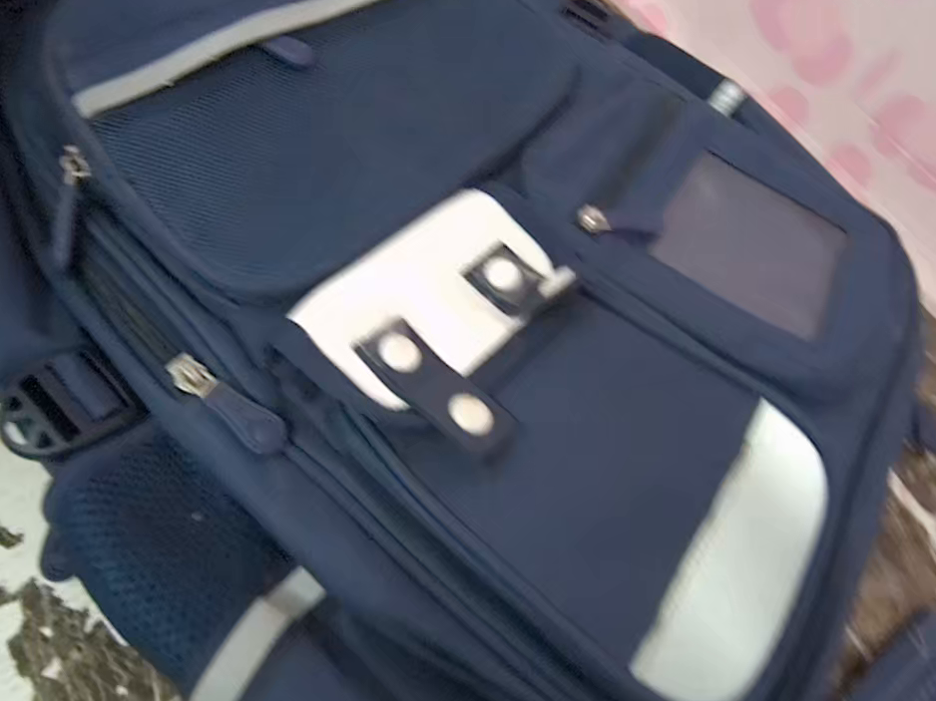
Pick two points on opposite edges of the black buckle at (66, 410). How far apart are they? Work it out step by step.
Actual size ~ 3.0 cm
Edge pixels: (44, 361), (83, 445)
Size in pixels = sqrt((83 - 44)**2 + (445 - 361)**2) = 93 px
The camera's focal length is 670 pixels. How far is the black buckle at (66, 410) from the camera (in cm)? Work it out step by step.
Distance from the camera = focal length * actual size / size in pixels = 670 * 3.0 / 93 = 21.6 cm
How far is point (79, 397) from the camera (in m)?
0.214
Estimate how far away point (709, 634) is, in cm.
20.4
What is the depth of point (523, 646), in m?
0.196
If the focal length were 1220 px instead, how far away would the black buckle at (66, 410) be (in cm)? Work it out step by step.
Distance from the camera = focal length * actual size / size in pixels = 1220 * 3.0 / 93 = 39.4 cm
